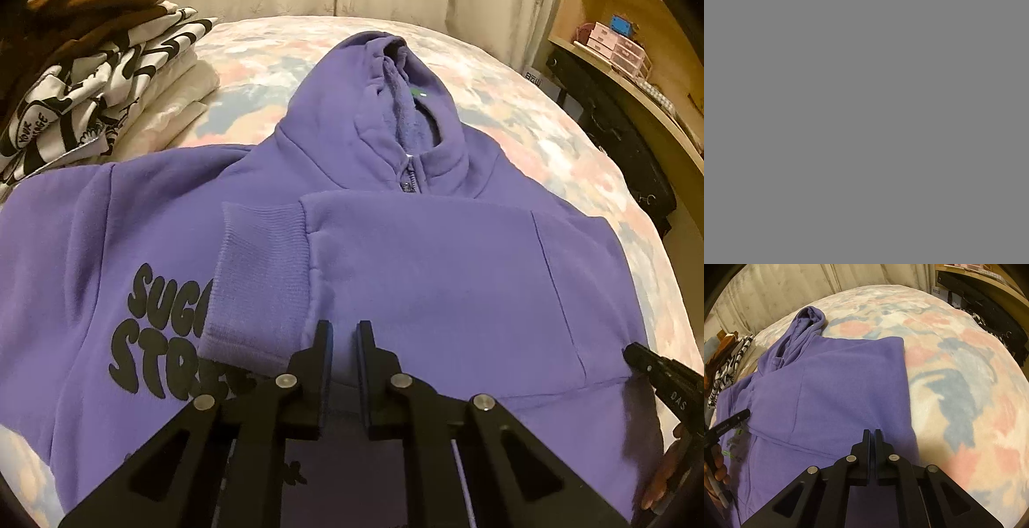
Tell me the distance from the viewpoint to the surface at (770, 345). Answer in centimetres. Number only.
44.8
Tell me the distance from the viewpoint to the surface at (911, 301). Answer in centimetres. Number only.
46.1
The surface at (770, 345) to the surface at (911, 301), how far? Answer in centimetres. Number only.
78.0
